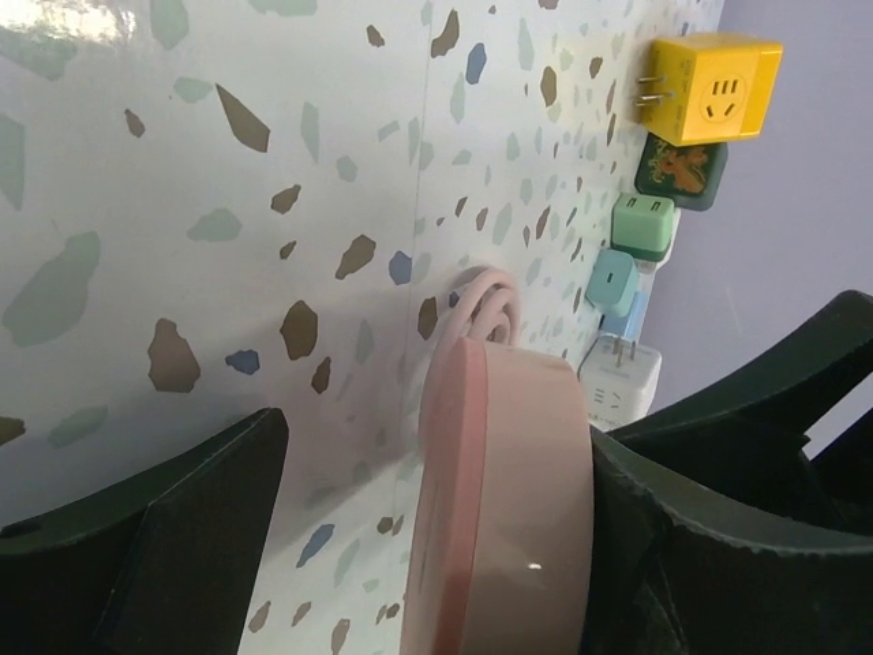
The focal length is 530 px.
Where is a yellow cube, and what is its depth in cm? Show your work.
Location: (714, 82)
Edge pixels: (649, 78), (768, 101)
Span in the image = √((768 − 649)² + (101 − 78)²) = 121 px
Actual span ≈ 7.7 cm
Depth = focal length × actual span ÷ span in the image = 530 × 7.7 ÷ 121 = 33.7 cm
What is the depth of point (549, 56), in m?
0.245
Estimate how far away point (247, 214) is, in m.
0.132
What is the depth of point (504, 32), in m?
0.206
